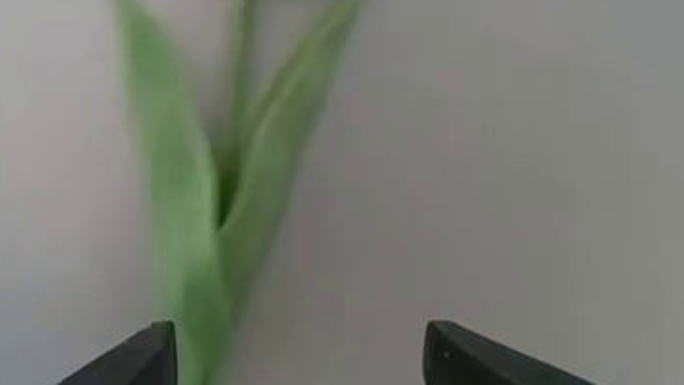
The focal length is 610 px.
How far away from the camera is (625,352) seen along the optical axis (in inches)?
6.36

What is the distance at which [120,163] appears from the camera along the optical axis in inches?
5.36

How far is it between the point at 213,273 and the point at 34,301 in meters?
0.043

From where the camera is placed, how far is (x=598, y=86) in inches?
6.32

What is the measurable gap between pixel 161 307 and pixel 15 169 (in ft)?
0.153

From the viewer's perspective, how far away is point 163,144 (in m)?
0.136

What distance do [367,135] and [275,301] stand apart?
0.148ft

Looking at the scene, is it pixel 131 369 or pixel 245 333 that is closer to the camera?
pixel 131 369

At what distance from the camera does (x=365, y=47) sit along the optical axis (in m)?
0.149

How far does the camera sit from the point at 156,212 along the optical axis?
137 millimetres

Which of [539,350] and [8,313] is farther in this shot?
[539,350]

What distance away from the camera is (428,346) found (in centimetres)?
10.5

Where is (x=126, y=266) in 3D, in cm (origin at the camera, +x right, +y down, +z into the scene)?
(-5.1, 1.7, 13.6)

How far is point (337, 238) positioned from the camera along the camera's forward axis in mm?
146

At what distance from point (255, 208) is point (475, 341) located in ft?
0.203

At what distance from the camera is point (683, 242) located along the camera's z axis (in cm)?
16.5

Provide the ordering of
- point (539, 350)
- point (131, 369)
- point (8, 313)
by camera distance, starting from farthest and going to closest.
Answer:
point (539, 350), point (8, 313), point (131, 369)

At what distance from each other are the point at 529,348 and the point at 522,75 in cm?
6.7

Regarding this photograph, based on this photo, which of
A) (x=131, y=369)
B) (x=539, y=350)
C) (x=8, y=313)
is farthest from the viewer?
(x=539, y=350)

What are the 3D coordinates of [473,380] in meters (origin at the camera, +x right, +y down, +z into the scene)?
(0.018, 0.027, 0.087)

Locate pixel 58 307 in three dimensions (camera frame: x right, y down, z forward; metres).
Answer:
(-0.066, 0.027, 0.132)

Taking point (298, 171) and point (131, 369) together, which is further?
point (298, 171)

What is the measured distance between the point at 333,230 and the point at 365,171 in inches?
0.63
